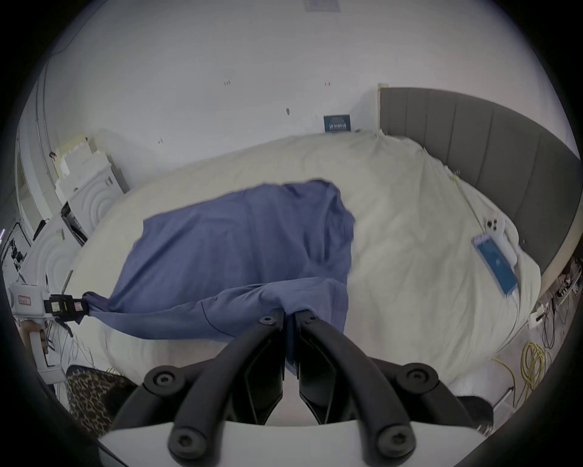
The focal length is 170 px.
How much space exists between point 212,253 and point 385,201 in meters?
0.402

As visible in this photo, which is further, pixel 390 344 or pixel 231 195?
pixel 231 195

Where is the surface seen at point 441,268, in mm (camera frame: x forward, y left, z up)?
(223, -261, -61)

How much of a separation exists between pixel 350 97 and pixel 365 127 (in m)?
0.238

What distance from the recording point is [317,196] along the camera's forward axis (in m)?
0.398

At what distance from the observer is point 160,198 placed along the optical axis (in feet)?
2.088

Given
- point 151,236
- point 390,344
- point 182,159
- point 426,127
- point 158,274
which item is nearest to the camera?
point 390,344

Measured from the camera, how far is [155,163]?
1060 millimetres

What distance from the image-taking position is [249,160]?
73.5 centimetres

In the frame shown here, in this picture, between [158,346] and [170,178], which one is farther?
[170,178]

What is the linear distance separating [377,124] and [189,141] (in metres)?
1.321

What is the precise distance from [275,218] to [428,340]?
352mm

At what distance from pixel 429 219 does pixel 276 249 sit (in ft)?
1.097

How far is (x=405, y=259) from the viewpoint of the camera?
25.6 cm

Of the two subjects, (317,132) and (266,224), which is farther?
(317,132)

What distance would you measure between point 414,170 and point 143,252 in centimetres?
85.3

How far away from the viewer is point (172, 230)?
40.4 cm

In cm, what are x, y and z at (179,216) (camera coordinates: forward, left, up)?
(45.6, 34.3, 5.3)

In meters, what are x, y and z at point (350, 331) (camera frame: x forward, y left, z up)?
(0.200, -0.079, -0.131)

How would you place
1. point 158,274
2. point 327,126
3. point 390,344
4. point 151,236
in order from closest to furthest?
point 390,344
point 158,274
point 151,236
point 327,126

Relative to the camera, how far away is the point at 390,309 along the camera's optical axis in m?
0.207

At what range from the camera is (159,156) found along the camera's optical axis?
3.355 ft

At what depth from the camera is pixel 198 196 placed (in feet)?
1.777
